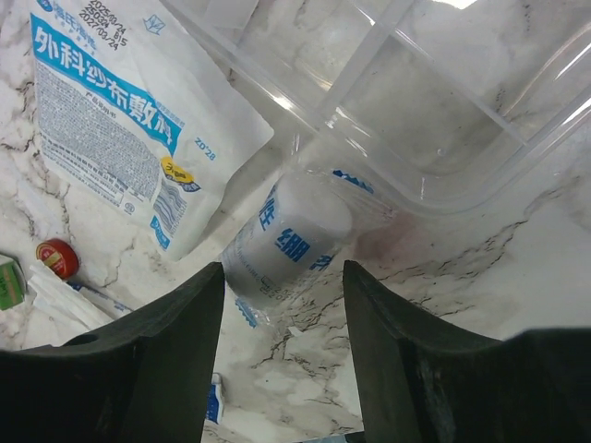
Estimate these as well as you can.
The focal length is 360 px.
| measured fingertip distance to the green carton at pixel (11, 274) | 0.21m |
